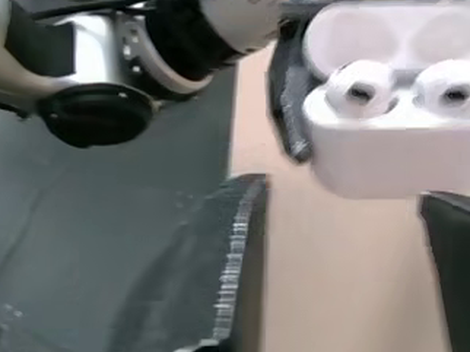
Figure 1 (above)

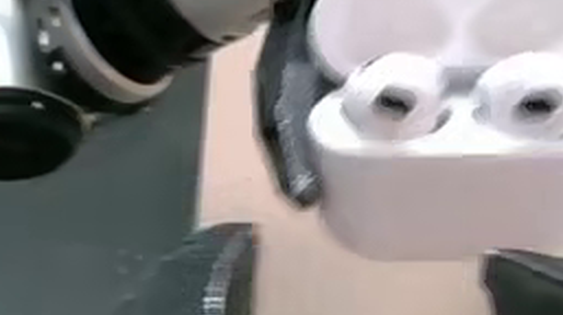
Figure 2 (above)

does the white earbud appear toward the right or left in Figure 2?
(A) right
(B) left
(A) right
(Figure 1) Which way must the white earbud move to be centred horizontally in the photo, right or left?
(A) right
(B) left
(B) left
